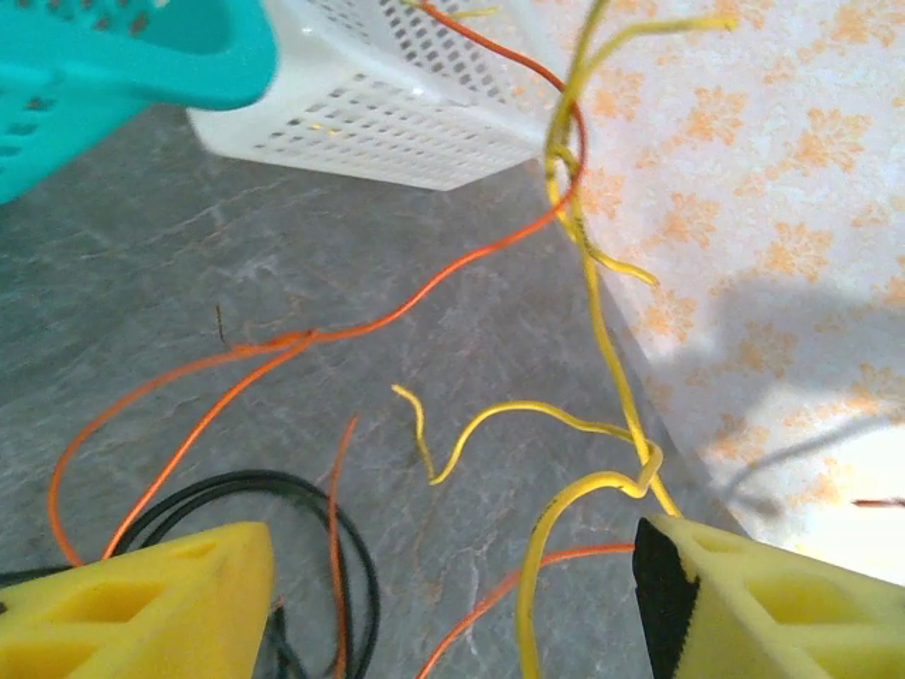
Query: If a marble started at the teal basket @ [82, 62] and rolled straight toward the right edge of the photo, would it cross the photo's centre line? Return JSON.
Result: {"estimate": "yes"}
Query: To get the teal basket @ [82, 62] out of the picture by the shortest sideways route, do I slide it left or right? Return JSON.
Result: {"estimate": "left"}
